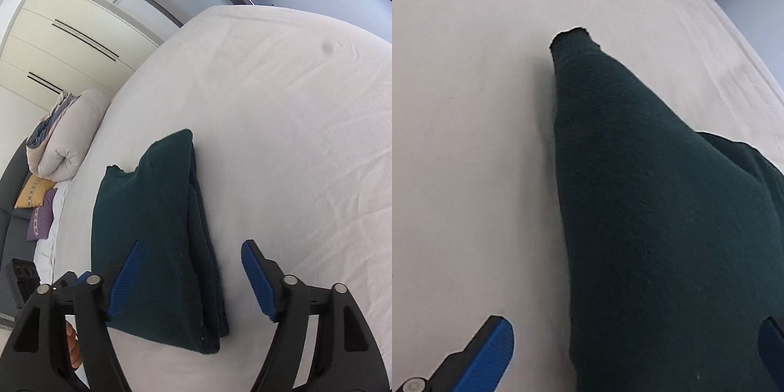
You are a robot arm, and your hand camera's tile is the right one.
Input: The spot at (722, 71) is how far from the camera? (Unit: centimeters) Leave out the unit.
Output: 50.1
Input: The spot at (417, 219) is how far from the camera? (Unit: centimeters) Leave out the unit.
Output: 16.1
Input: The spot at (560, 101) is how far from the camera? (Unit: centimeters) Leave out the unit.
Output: 22.8
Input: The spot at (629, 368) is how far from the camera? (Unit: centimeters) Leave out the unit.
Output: 13.7
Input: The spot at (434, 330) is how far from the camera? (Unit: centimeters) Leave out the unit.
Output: 13.5
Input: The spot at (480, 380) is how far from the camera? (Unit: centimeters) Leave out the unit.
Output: 8.1
